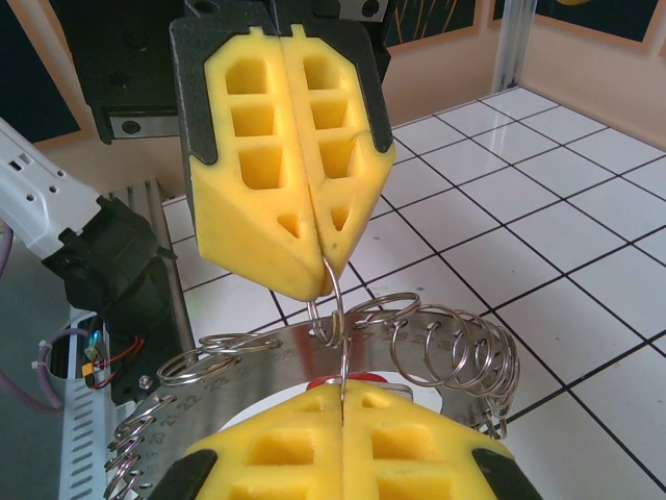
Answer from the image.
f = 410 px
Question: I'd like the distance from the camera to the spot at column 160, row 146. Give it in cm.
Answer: I'd estimate 67.1 centimetres.

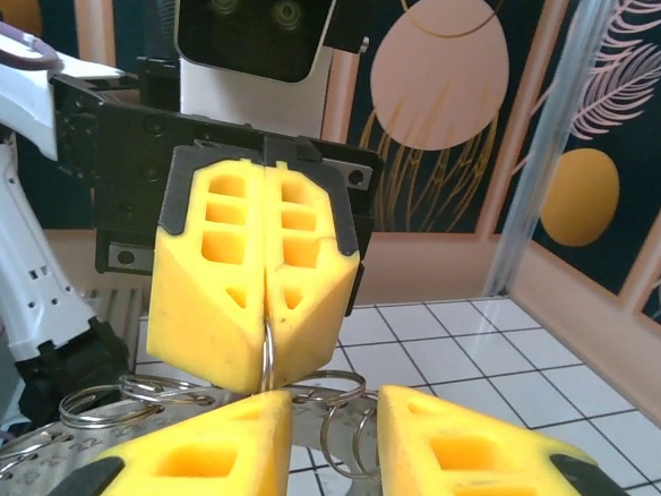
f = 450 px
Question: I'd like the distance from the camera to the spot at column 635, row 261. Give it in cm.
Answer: I'd estimate 70.9 centimetres.

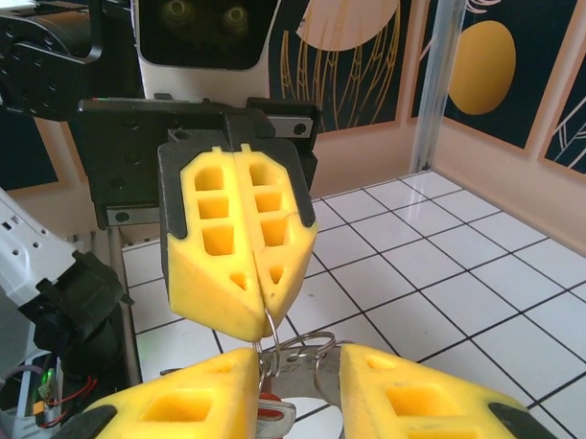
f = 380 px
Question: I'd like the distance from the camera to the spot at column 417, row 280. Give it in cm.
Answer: I'd estimate 59.0 centimetres.

